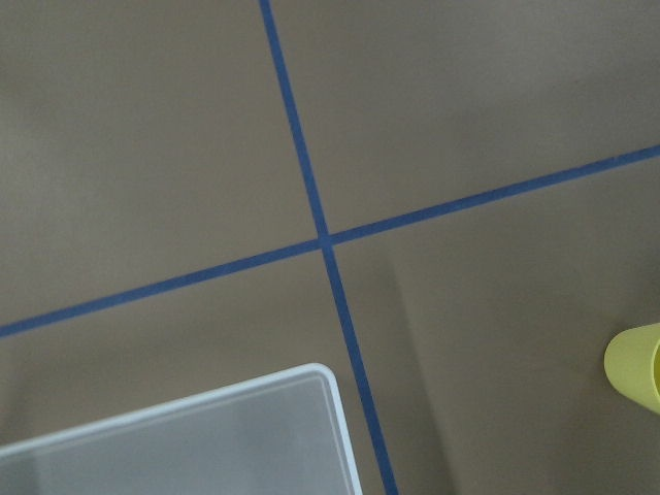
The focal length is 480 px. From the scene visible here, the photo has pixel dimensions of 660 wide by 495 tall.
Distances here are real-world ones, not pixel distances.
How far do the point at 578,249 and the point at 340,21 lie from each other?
299mm

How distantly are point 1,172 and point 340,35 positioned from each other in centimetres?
34.0

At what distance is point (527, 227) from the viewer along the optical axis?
0.42 metres

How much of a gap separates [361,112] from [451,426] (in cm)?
28.3

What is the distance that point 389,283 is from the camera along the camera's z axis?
41.3cm

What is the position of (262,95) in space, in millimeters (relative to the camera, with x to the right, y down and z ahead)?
(-63, -144, 445)

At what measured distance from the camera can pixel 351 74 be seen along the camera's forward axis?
17.53 inches

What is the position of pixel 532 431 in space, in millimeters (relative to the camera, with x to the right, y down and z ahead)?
(164, 148, 390)

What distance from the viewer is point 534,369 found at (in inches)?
15.66

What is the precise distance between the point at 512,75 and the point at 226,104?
264mm

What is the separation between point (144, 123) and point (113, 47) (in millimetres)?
84

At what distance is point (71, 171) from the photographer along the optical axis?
1.443 ft

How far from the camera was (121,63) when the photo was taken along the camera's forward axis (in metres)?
0.46

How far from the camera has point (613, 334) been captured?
40.1 centimetres

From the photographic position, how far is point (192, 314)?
1.361 ft

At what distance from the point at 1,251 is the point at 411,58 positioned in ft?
1.35

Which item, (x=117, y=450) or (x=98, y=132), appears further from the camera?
(x=98, y=132)

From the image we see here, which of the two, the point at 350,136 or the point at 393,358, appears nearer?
the point at 393,358

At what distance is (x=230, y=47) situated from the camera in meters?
0.45

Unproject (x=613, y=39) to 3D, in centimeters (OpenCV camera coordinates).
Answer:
(26.1, -19.5, 44.1)
